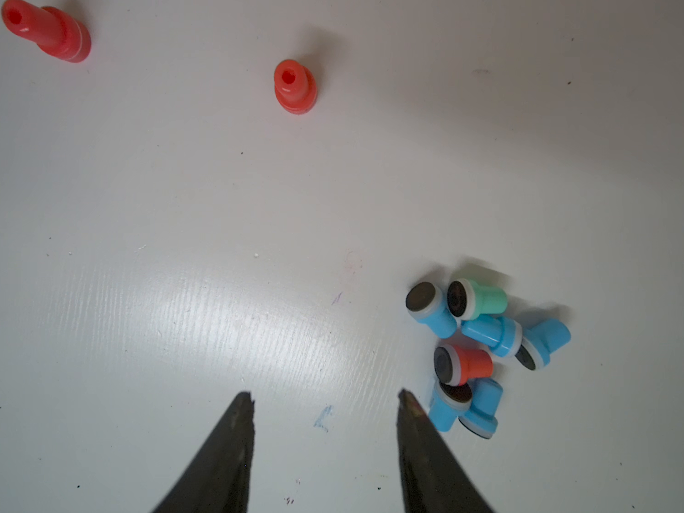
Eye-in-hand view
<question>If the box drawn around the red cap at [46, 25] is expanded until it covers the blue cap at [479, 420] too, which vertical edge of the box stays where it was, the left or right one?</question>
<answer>left</answer>
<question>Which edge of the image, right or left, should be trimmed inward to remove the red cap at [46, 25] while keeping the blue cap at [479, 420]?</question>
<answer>left</answer>
